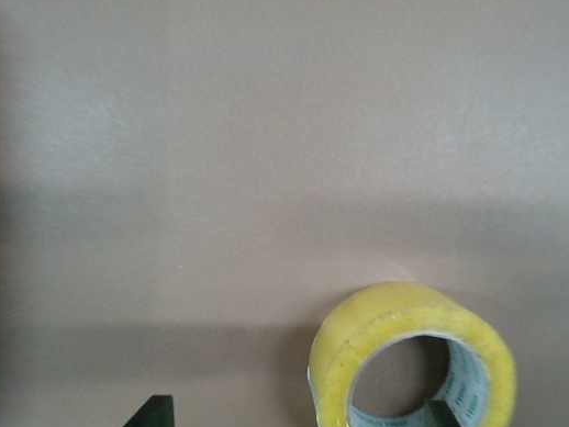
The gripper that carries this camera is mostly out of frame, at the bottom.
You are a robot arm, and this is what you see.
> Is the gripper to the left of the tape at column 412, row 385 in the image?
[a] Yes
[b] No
[a] Yes
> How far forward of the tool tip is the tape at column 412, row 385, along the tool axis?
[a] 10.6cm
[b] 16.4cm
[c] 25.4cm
[a] 10.6cm
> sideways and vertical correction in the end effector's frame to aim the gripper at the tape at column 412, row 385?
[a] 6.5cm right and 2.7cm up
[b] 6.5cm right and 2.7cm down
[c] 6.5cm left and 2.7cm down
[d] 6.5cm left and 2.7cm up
[b] 6.5cm right and 2.7cm down
